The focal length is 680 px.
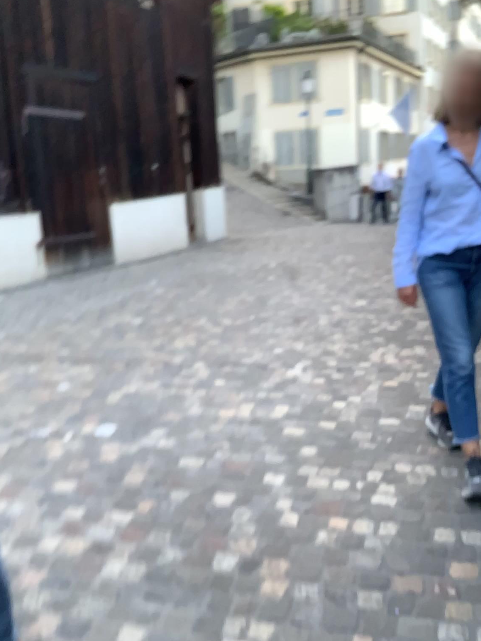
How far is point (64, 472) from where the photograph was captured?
3047mm

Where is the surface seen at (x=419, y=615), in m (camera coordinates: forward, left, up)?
(1.97, -0.52, -0.85)

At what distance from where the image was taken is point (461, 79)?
2.53m

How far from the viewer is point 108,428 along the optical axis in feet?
11.6

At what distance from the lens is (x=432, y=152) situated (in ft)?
8.85

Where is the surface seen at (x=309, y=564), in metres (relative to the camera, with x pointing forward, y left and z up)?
(2.25, -0.23, -0.80)

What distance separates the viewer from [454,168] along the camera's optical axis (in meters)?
2.65

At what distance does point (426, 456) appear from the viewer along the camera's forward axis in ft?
9.66

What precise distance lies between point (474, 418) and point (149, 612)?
5.05 feet

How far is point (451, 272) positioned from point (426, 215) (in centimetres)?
25

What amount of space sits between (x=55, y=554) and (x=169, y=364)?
2231 mm

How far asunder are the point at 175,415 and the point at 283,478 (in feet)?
3.20

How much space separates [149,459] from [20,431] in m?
0.84

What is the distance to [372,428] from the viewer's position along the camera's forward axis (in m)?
3.31

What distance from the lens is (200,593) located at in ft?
7.01

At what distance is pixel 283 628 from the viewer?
1952 mm

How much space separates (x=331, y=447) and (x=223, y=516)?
0.75 metres

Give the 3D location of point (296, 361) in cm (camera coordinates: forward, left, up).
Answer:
(447, -36, -27)
